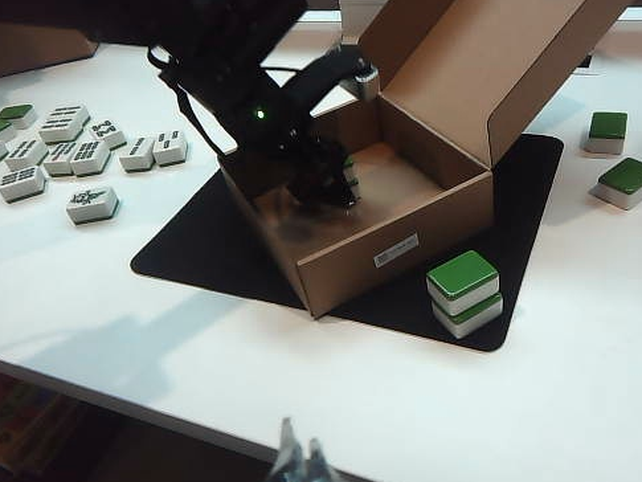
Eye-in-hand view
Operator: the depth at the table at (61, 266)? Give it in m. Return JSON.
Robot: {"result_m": 0.625}
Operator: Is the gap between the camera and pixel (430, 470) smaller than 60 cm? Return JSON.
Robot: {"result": true}
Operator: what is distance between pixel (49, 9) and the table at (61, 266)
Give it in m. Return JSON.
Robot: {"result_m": 0.305}
